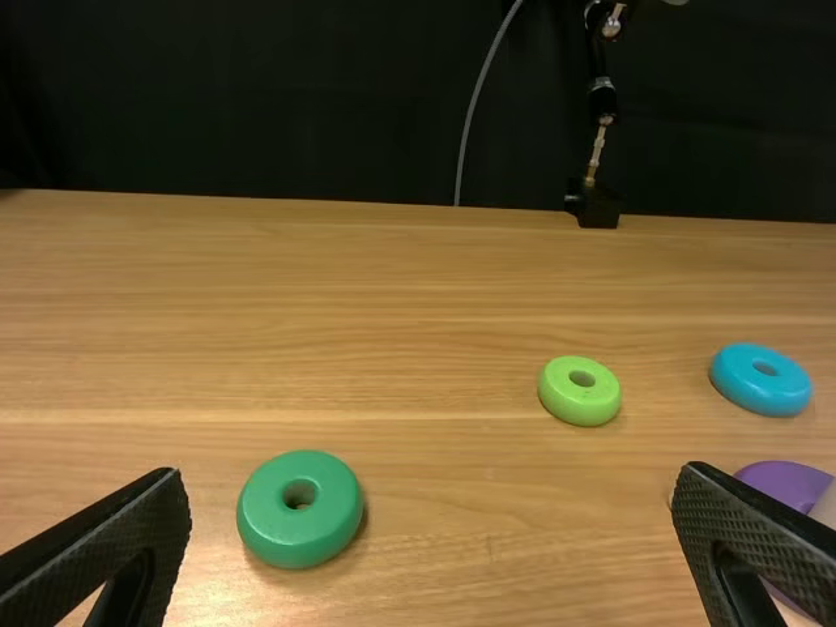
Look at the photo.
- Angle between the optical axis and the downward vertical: 57°
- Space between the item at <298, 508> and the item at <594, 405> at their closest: 13.4 centimetres
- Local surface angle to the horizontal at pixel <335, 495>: 2°
